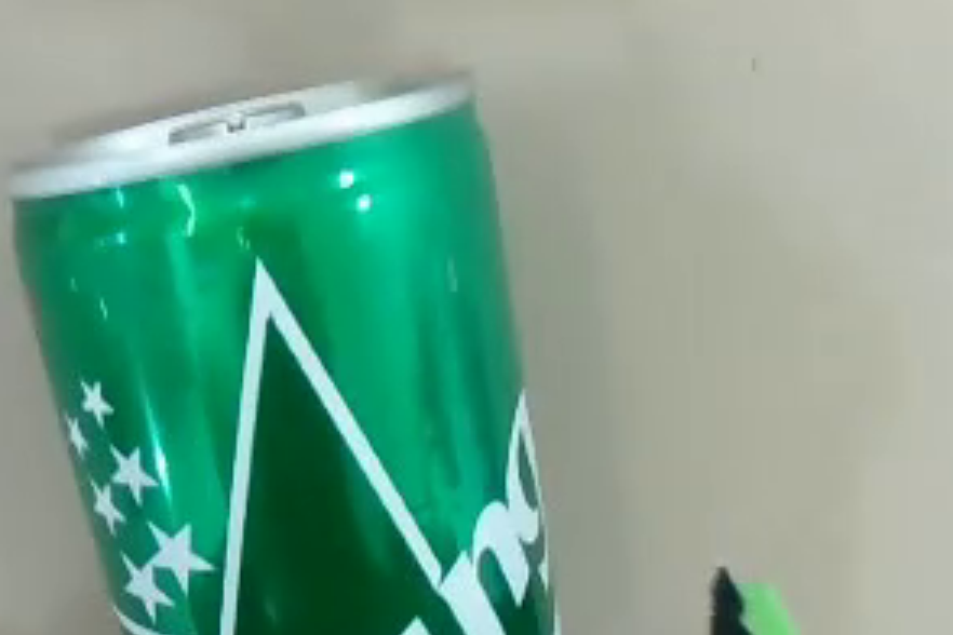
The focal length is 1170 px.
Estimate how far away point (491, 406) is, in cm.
11.5
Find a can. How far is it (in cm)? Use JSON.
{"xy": [270, 299], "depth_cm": 10.7}
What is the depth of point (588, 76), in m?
0.150
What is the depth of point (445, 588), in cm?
11.7
